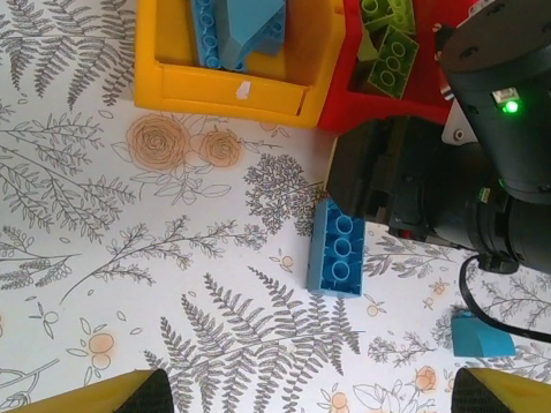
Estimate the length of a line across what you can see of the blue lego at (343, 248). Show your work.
Actual span ≈ 3.5 cm
Edges: (312, 245), (362, 251)
Apparent span = sqrt((362 - 312)^2 + (251 - 245)^2) = 50 px
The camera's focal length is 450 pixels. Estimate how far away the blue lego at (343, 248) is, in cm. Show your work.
Depth = focal length * actual span / apparent span = 450 * 3.5 / 50 = 31.5 cm
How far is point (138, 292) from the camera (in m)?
0.269
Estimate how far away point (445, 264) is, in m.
0.363
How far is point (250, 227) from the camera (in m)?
0.306
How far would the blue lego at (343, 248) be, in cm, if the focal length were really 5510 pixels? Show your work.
Depth = focal length * actual span / apparent span = 5510 * 3.5 / 50 = 385.7 cm
